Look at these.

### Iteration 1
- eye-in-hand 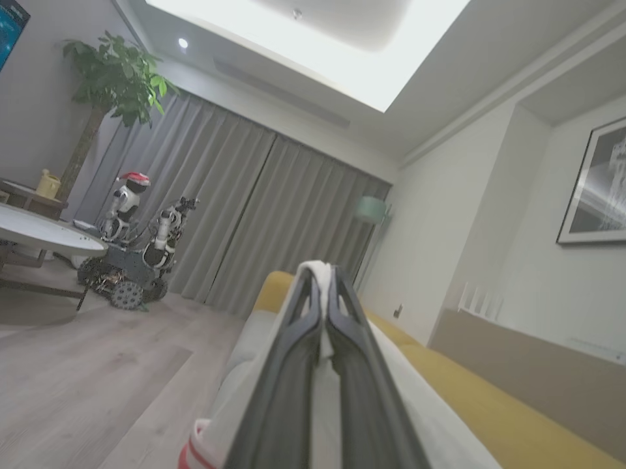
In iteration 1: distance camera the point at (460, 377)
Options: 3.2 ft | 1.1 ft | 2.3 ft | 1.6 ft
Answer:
3.2 ft

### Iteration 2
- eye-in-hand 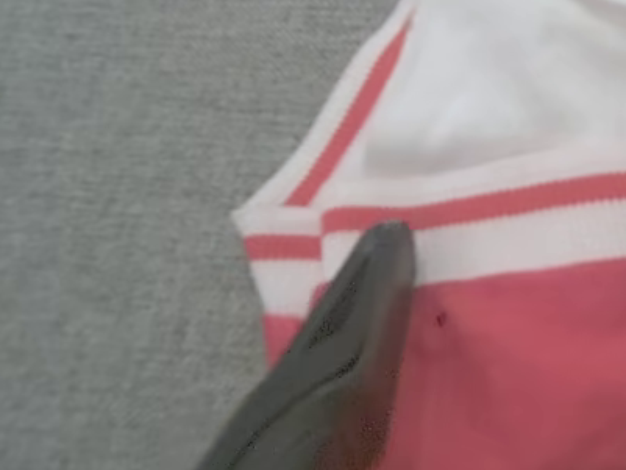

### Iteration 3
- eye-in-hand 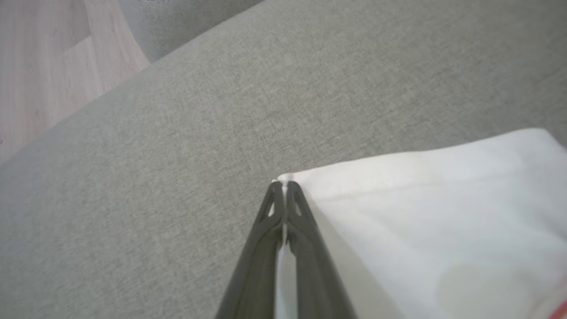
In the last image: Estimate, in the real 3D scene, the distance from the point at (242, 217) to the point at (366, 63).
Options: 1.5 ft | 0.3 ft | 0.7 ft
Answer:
0.3 ft
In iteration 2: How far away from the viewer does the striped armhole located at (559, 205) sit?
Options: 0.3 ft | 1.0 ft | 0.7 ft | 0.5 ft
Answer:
0.3 ft

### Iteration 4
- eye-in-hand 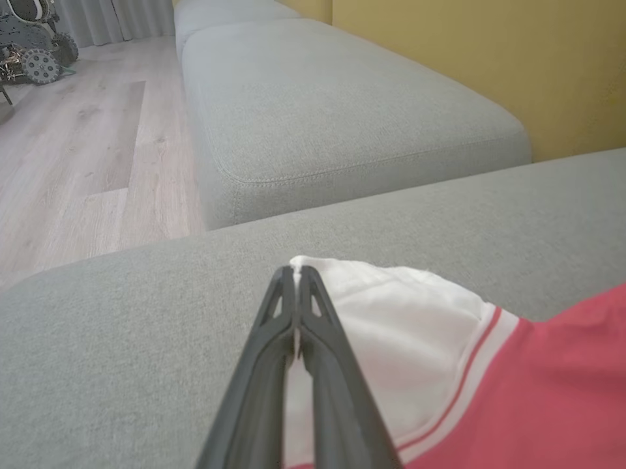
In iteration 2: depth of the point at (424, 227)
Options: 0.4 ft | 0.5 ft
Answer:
0.4 ft
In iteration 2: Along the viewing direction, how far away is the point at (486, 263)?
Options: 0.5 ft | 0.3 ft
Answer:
0.3 ft
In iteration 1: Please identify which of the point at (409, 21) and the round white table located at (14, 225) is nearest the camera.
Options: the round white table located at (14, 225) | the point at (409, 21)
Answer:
the round white table located at (14, 225)
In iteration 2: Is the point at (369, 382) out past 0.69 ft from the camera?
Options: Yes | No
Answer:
No
